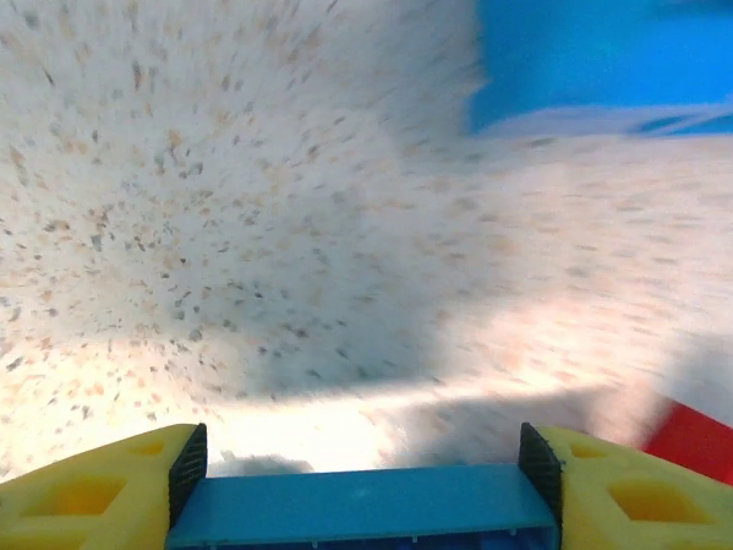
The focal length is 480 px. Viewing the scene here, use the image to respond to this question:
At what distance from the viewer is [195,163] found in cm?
12.6

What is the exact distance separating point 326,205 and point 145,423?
0.259 feet

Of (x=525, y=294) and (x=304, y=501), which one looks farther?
(x=525, y=294)

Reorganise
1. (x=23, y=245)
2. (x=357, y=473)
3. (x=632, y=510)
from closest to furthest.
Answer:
(x=632, y=510)
(x=357, y=473)
(x=23, y=245)

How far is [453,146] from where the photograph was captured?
13.3 cm

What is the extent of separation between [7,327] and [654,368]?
0.187m

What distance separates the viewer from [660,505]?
6.9 cm

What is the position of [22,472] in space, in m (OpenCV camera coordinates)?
(-0.095, 0.055, 0.129)

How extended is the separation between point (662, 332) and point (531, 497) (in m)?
0.096

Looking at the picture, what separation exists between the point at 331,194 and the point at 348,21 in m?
0.046

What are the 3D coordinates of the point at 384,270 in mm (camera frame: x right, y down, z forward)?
(5, -1, 134)

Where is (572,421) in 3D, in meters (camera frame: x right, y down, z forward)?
(0.063, 0.045, 0.146)

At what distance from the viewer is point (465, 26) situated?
13.0cm

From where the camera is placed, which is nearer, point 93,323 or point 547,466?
point 547,466

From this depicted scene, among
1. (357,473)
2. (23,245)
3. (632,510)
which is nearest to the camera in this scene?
(632,510)

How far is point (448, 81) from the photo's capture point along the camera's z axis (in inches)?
5.15

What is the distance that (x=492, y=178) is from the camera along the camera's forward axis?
0.443ft

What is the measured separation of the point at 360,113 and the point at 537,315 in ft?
0.253

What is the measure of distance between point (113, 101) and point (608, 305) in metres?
0.150

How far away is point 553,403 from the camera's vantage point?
0.474 ft

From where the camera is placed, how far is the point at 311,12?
0.410ft

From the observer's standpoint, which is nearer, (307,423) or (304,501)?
(304,501)

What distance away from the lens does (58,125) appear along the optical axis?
12.1 centimetres
